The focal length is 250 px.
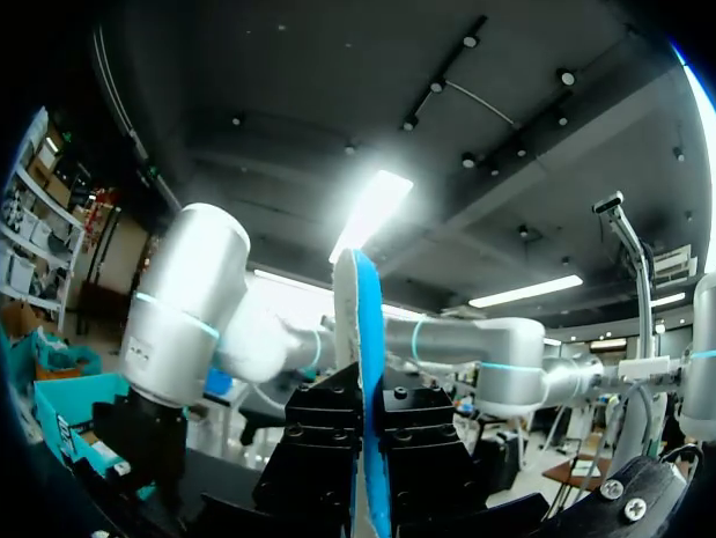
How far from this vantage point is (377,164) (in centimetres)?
292.4

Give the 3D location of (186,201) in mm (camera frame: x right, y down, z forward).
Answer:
(-3096, -1240, 3500)

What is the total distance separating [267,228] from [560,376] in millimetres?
5739

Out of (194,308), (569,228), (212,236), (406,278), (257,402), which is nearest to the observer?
(194,308)

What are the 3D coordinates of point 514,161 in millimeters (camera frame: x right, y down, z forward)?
(1521, -1098, 1893)

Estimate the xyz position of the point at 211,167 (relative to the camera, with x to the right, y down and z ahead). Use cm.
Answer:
(-255.7, -178.0, 341.3)

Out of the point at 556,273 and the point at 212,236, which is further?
the point at 556,273

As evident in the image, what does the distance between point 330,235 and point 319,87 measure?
328.0 centimetres

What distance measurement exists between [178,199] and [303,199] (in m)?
2.405

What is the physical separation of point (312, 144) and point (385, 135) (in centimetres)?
93.4

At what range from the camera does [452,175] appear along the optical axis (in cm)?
274.6

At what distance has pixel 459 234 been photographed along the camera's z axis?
134.78 inches

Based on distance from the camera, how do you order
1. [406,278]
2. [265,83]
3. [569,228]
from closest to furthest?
[265,83] < [569,228] < [406,278]

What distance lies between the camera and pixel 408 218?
3.763m

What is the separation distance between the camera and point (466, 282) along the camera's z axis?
554.9cm

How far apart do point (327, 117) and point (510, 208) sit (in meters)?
2.742

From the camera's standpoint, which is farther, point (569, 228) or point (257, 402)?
point (569, 228)

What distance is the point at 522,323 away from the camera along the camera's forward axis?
0.359 m

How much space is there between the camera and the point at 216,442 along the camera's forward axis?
48.57 inches

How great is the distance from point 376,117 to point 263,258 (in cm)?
496.0

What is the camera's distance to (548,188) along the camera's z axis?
2.280m

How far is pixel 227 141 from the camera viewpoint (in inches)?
103.42
